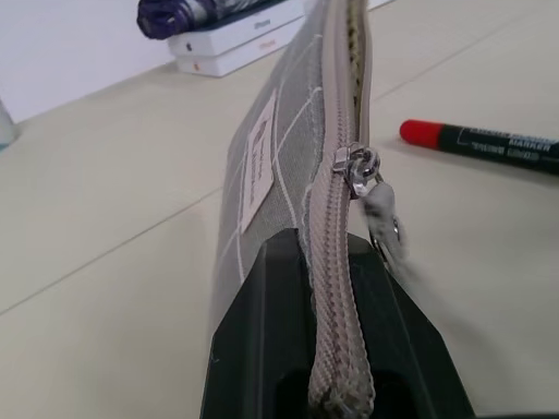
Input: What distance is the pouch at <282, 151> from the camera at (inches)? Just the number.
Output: 4.9
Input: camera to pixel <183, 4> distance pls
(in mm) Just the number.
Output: 498
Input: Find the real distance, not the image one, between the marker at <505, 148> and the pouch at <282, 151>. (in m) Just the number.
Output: 0.186
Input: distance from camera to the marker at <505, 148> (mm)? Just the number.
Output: 254
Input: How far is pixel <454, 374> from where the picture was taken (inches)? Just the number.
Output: 2.3
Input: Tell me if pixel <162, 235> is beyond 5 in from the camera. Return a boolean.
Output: true
